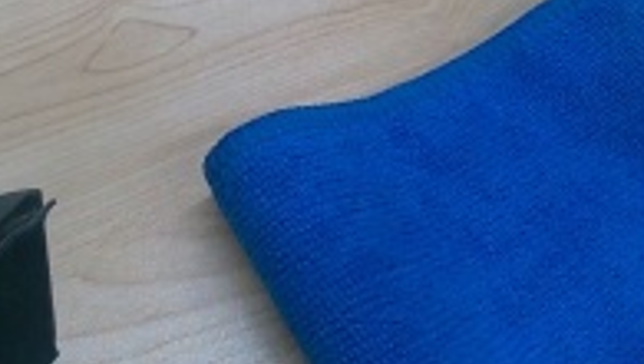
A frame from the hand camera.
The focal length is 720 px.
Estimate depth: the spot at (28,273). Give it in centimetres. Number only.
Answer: 8.5
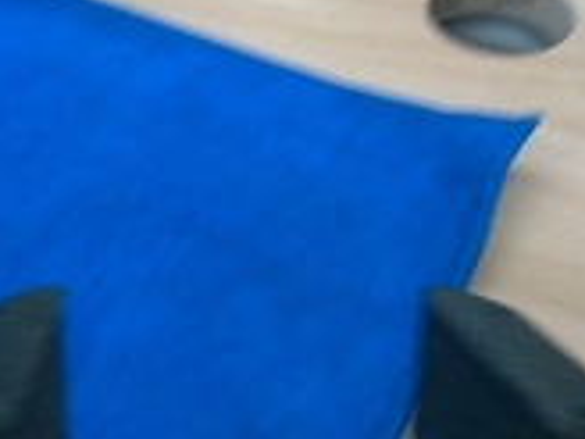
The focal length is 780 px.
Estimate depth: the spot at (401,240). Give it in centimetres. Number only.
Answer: 21.9
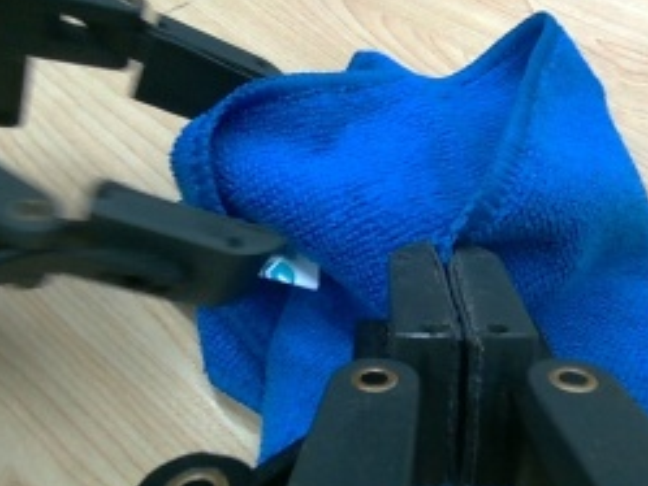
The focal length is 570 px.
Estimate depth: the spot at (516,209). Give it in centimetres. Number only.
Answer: 10.6
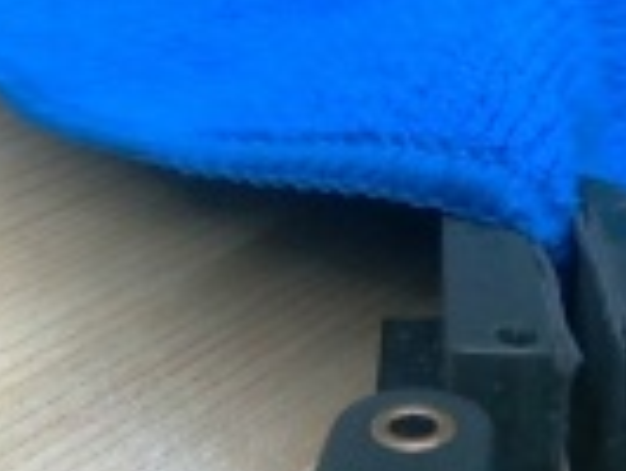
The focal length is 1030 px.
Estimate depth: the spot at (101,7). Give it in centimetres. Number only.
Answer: 18.3
